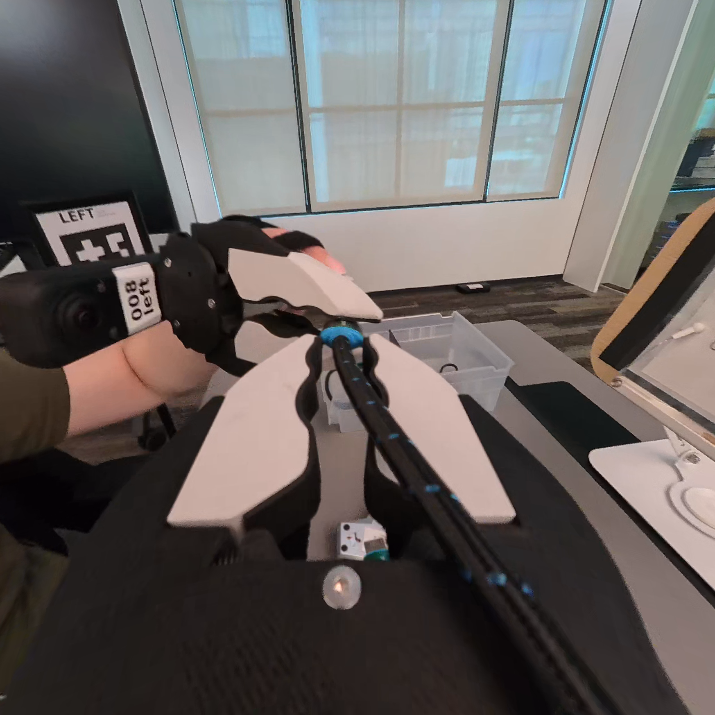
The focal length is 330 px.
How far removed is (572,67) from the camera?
2598 millimetres

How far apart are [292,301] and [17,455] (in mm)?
399

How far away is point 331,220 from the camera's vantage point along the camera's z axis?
275.9cm

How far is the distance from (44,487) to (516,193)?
3.544 meters

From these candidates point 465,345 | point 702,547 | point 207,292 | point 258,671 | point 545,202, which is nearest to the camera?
point 258,671

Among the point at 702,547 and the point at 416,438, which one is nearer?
the point at 416,438

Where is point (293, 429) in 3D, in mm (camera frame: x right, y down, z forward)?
(-16, 18, 83)

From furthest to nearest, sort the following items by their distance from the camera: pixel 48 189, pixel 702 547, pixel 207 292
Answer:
pixel 48 189
pixel 702 547
pixel 207 292

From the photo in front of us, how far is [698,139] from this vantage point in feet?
8.496

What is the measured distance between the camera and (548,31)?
8.089 ft

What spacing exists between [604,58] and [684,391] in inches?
137.51

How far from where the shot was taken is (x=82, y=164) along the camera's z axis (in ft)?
3.648

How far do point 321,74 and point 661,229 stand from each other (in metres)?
3.114

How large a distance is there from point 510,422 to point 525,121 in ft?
10.384

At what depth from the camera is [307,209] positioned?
2.735m

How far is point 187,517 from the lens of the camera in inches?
2.47

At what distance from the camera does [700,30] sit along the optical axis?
2.357 meters

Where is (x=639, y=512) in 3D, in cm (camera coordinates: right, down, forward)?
(33.5, 18.4, 40.6)

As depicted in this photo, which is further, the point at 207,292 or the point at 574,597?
the point at 207,292

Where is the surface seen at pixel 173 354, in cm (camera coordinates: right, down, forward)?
(-21.3, -0.4, 37.2)

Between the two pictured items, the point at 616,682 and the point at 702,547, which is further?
the point at 702,547

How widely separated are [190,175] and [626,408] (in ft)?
9.509

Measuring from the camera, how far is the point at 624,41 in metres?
2.498
